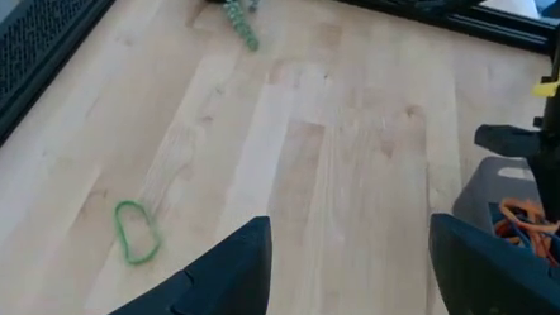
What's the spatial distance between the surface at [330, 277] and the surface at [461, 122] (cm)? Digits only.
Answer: 31.3
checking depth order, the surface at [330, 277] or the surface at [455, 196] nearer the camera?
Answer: surface at [330, 277]
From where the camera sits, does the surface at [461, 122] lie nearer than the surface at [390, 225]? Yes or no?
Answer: No
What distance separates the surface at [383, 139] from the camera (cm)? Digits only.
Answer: 53.8
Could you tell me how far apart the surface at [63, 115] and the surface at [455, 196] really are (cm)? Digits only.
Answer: 48.3
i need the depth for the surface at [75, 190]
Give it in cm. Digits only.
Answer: 44.8
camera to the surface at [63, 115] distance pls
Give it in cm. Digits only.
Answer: 49.9
